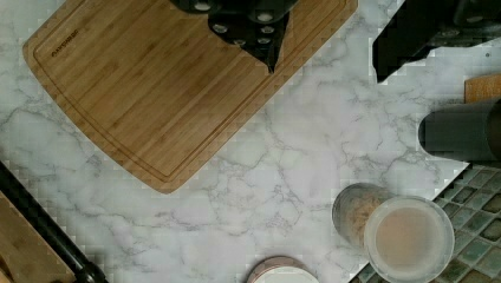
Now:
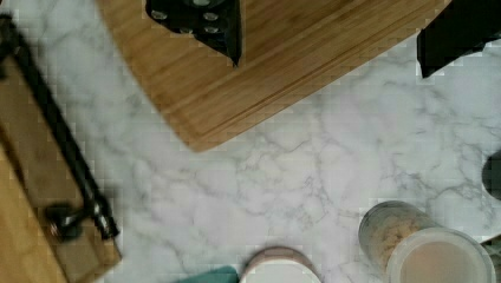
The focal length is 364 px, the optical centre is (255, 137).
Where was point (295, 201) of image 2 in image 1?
[271, 210]
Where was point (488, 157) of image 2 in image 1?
[420, 123]
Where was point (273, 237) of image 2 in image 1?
[261, 251]
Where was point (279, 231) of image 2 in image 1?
[264, 242]
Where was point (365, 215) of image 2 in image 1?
[334, 204]
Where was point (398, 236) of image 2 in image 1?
[365, 214]
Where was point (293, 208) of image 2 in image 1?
[271, 217]
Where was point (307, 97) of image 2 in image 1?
[256, 113]
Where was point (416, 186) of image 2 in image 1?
[368, 166]
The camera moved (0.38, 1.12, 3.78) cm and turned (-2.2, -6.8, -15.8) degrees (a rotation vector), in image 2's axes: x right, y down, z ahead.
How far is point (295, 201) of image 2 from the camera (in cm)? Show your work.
In image 1: (271, 210)
Lens distortion: small
With the camera's turn undone = (271, 210) rotated by (2.2, 6.8, 15.8) degrees = (295, 204)
Disparity in y = 204 - 201 = 3 px, too small to triangulate
Depth by eye ≈ 50.3 cm
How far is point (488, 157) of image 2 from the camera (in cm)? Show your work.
In image 1: (420, 123)
Lens distortion: small
With the camera's turn undone = (420, 123) rotated by (2.2, 6.8, 15.8) degrees = (474, 162)
Disparity in x = 474 - 488 = -14 px
Pixels from centre = 474 - 255 = 219 px
Depth = (focal length × move right - pixels from centre × move ahead) / disparity = (364 × 0.38 - 219 × 3.78) / (-14) = (138.32 - 827.82) / (-14) = -689.5 / (-14) = 49.2 cm
